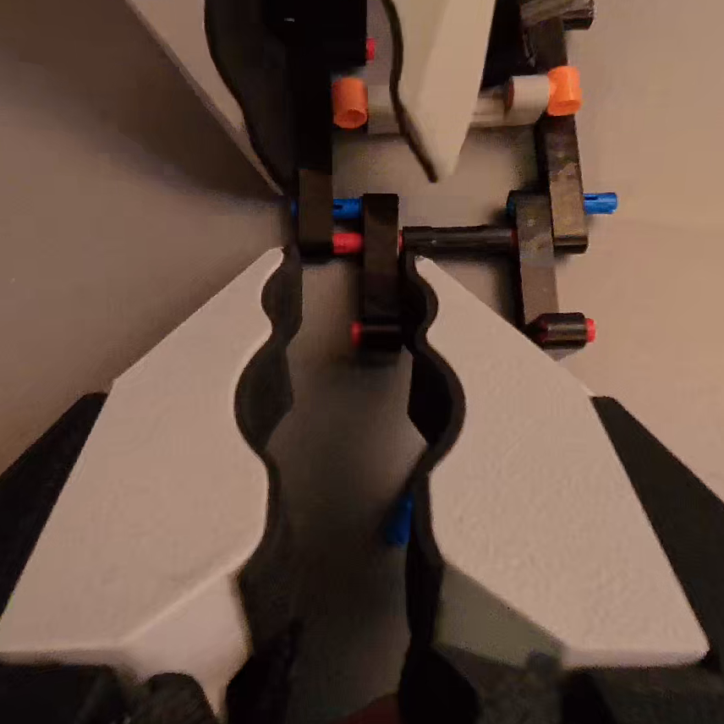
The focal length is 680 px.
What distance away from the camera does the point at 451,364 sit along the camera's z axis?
3.95 inches

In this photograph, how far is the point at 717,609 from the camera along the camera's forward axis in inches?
2.70

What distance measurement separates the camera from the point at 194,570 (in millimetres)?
71

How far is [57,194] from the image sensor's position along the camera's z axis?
0.506 feet

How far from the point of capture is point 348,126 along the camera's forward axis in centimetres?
15.0

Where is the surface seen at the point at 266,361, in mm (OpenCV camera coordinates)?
(-14, 0, 102)

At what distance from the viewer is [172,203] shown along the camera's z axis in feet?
0.510

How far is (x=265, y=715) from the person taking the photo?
13.9 cm

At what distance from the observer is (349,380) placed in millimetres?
151

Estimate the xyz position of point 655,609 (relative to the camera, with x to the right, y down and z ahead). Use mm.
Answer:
(29, 24, 68)

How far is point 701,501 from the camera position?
3.14 inches
